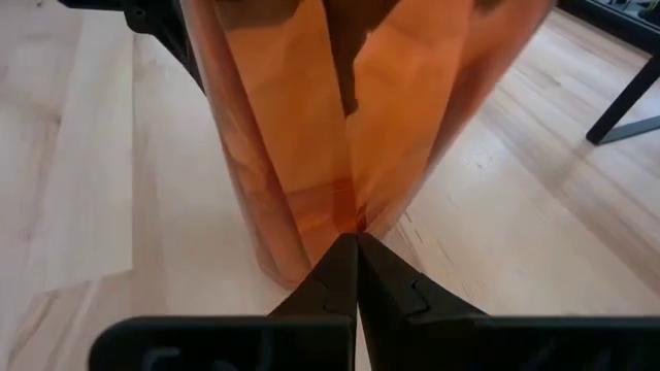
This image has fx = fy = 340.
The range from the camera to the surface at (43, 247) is 17 centimetres.
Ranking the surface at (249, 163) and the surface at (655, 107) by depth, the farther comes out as the surface at (655, 107).
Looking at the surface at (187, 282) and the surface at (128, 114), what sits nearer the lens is the surface at (187, 282).
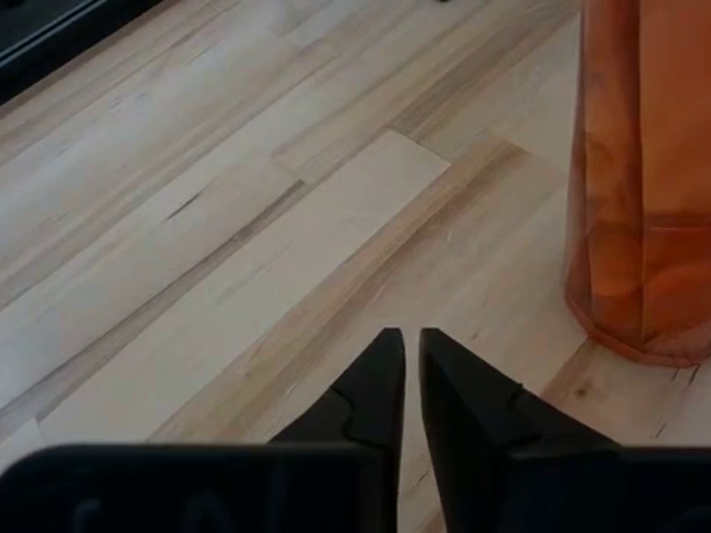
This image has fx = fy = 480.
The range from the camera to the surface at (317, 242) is 21 centimetres.
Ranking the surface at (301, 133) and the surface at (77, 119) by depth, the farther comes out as the surface at (77, 119).
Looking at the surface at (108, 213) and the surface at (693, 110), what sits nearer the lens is the surface at (693, 110).
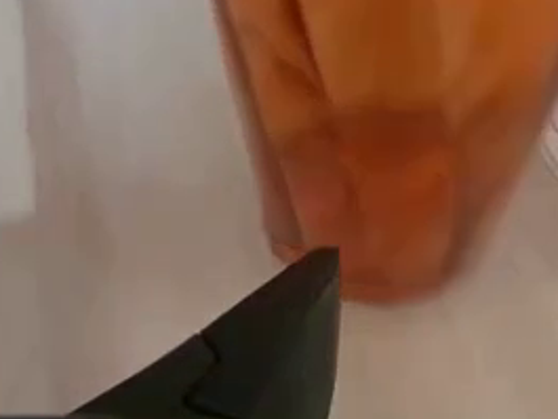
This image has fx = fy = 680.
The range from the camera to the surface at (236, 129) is 20 centimetres.
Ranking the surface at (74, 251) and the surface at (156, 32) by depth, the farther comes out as the surface at (156, 32).
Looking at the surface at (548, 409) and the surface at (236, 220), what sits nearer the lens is the surface at (548, 409).
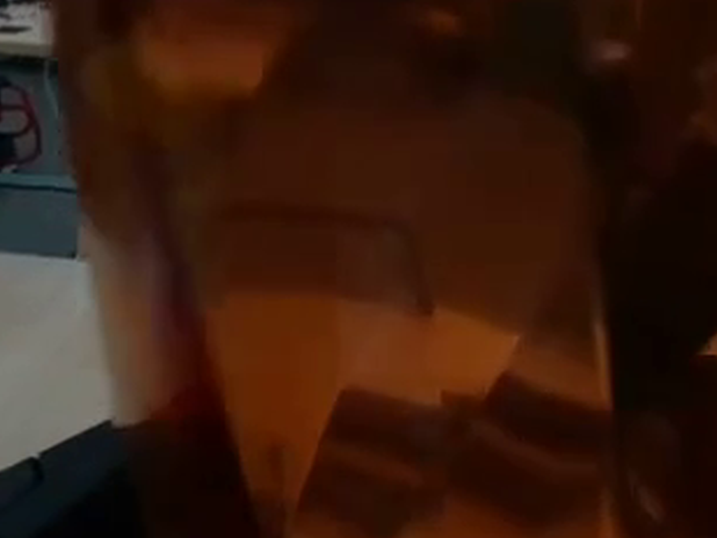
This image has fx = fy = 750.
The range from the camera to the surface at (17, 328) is 26 centimetres.
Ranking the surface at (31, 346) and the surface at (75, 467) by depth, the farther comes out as the surface at (31, 346).
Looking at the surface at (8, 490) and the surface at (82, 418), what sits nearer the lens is the surface at (8, 490).
